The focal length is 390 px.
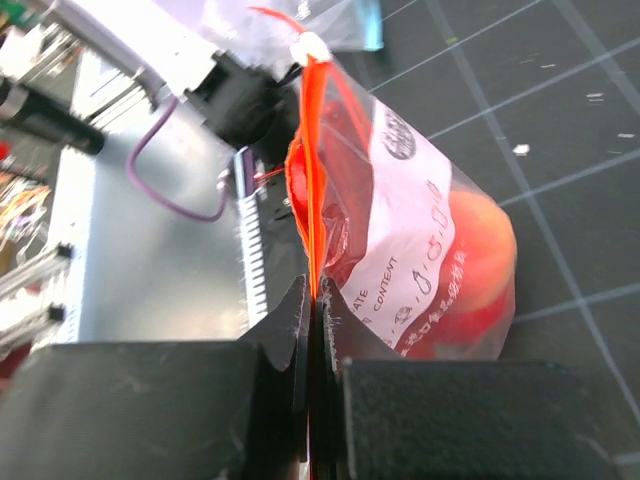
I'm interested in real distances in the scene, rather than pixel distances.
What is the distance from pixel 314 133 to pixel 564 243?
0.929ft

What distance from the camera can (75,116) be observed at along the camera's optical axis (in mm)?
723

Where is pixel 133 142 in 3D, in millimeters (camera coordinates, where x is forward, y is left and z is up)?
(725, 350, 181)

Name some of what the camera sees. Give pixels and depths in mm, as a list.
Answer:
- zipper (312, 200): 132 mm
- white printed label (399, 230): 167 mm

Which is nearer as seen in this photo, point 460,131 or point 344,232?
point 344,232

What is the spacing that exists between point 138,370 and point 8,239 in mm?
3223

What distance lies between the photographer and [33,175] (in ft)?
4.332

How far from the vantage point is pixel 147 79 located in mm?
715

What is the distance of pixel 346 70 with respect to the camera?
0.519m

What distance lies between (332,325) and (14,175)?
1.605 m

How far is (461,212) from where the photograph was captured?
0.645 ft

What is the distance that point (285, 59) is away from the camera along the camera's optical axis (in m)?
0.504

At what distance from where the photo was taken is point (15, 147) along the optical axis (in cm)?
298.1

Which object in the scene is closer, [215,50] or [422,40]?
[215,50]

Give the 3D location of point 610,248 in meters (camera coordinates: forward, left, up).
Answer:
(0.311, -0.232, -0.007)

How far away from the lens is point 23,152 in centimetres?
286.7

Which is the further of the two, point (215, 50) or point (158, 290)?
point (158, 290)

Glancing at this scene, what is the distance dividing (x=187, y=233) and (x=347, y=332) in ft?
1.695
